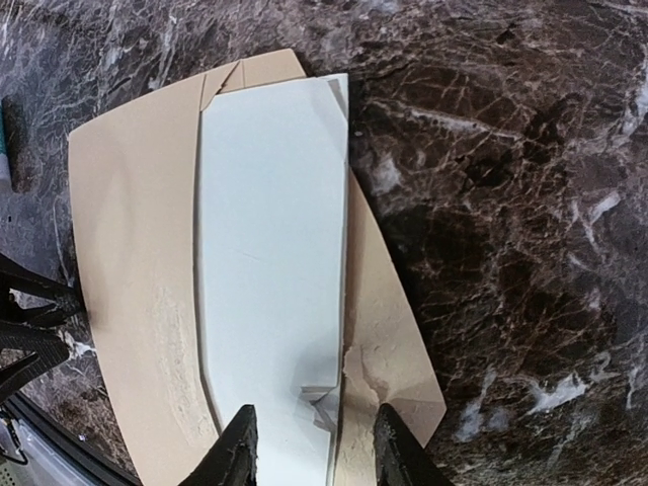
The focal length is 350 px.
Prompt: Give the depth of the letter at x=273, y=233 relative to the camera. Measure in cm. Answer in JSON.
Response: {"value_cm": 10.2}

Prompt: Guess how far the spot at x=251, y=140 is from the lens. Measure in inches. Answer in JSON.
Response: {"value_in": 4.0}

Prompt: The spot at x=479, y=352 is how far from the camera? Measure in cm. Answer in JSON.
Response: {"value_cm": 8.6}

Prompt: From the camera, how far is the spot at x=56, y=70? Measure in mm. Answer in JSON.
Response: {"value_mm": 148}

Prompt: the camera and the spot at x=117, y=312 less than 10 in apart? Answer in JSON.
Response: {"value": true}

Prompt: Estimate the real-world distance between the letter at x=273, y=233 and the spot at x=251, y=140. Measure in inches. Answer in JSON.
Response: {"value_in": 1.2}

